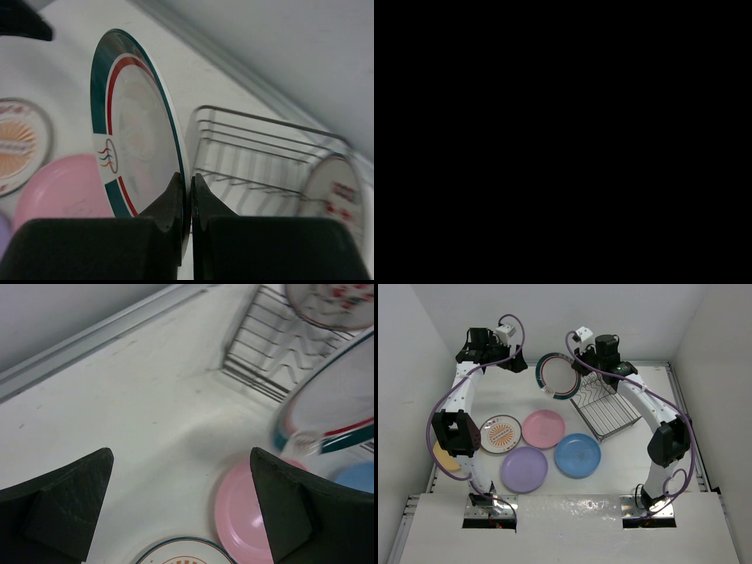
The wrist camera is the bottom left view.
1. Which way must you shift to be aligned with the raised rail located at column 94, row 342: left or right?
Left
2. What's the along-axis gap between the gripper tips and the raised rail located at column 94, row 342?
29.3 cm
